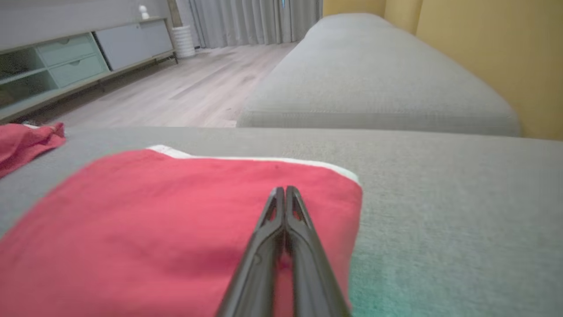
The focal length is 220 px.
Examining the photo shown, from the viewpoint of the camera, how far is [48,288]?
0.258ft

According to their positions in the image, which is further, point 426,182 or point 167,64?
point 167,64

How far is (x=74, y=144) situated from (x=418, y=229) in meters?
0.43

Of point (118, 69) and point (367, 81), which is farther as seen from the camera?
point (118, 69)

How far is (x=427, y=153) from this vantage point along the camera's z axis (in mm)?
215

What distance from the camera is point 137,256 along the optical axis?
0.286 feet

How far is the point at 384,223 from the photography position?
14.7 cm

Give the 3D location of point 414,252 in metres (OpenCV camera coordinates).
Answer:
(0.080, 0.046, 0.128)

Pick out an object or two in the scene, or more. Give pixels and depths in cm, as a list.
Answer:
- low drawer cabinet (66, 61): 150.7 cm

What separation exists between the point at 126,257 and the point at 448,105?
0.49 meters

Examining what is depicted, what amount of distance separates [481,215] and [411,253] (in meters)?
0.07

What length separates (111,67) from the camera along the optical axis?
1.81 m

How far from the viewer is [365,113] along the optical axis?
1.323 ft

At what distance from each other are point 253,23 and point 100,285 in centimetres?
370.0

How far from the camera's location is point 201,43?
10.924 ft

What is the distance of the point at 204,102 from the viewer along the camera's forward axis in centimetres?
145.7

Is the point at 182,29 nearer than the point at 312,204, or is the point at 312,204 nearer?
the point at 312,204

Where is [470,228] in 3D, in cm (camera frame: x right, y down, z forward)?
(12.5, 3.4, 14.0)
